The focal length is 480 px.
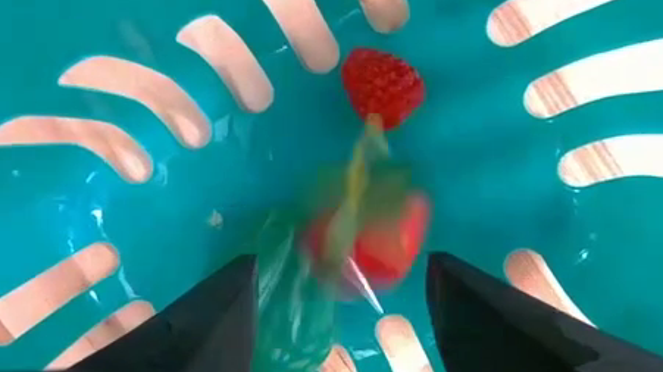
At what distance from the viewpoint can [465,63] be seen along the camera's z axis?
16.2 cm

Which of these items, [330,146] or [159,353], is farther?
[330,146]

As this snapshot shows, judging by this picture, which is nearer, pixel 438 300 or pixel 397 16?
pixel 438 300

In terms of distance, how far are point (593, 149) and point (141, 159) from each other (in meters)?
0.156

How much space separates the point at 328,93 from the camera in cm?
16.5

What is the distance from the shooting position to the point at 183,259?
179 millimetres

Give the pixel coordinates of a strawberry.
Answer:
[382, 84]

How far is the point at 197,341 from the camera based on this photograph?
64 millimetres

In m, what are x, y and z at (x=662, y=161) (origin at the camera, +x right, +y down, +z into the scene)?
(0.095, -0.007, 0.142)

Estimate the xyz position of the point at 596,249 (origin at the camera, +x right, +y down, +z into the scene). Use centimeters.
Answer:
(8.6, 2.1, 16.1)

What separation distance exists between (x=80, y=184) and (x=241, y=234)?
6.0cm

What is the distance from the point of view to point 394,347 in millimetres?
183

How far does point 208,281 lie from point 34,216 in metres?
0.098

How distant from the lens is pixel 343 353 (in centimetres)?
18.4

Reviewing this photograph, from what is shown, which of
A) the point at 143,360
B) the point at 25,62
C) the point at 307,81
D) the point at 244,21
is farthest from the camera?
the point at 307,81

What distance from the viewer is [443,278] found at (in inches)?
3.73

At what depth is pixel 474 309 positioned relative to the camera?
0.082 metres

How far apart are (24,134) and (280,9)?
0.268ft
